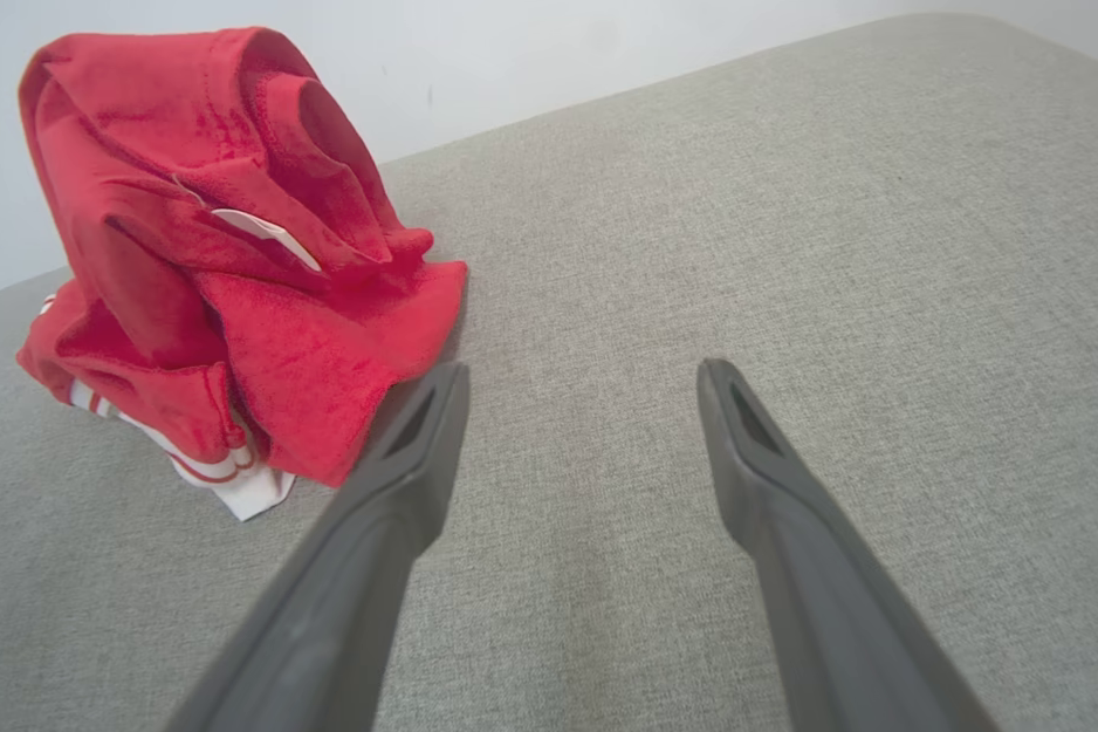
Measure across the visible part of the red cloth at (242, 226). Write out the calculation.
True span ≈ 14.7 cm
Opposite edges: (240, 446), (244, 30)
Span in the image = √((244 - 240)² + (446 - 30)²) = 416 px
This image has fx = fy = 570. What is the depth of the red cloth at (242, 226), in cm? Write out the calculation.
Depth = focal length × true span / span in the image = 570 × 14.7 / 416 = 20.1 cm
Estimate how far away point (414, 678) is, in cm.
17.5
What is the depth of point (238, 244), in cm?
19.8
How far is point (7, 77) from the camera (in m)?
0.54
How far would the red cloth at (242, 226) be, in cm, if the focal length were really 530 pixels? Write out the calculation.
Depth = focal length × true span / span in the image = 530 × 14.7 / 416 = 18.7 cm
